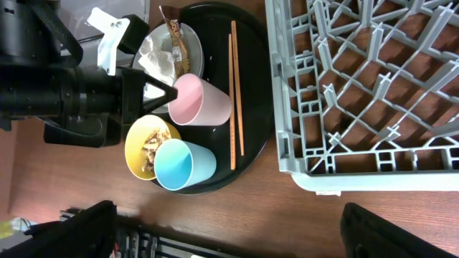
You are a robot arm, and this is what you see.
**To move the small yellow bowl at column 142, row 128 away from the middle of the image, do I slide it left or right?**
Left.

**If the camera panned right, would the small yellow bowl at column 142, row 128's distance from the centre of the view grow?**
Yes.

